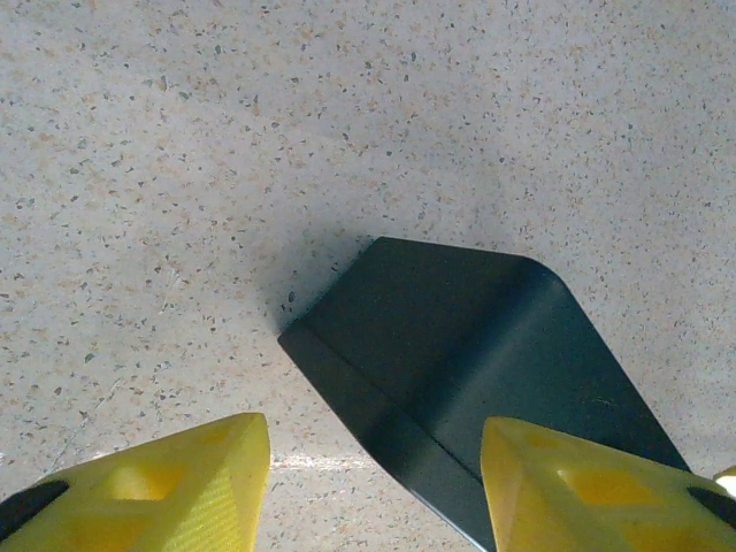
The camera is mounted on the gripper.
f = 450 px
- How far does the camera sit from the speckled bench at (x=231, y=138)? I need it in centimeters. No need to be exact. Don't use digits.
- twenty-one centimetres
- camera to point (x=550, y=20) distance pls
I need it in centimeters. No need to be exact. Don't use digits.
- twenty-six centimetres
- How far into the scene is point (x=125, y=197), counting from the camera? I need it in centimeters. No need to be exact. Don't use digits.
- nineteen centimetres
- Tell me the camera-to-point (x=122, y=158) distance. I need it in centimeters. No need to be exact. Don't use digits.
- nineteen centimetres
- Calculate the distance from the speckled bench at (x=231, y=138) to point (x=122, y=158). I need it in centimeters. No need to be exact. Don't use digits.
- five centimetres
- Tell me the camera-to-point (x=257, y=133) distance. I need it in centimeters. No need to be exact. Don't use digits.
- twenty-one centimetres
